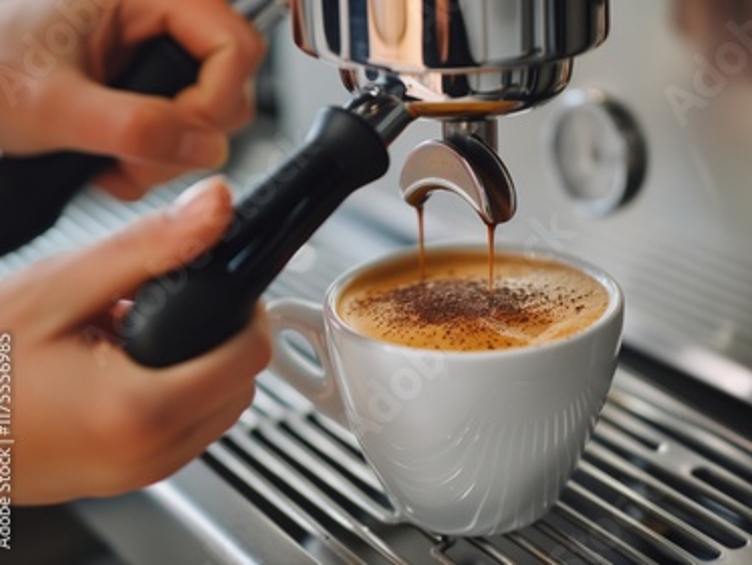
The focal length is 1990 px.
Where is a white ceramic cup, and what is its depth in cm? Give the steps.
Position in the image: (458, 408)
Opposite edges: (273, 368), (587, 436)
Apparent size = sqrt((587 - 273)^2 + (436 - 368)^2) = 321 px
Real size ≈ 9.3 cm
Distance from the camera = focal length * real size / apparent size = 1990 * 9.3 / 321 = 57.7 cm
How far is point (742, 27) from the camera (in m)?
0.62
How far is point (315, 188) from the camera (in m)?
0.54
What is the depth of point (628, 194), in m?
0.68
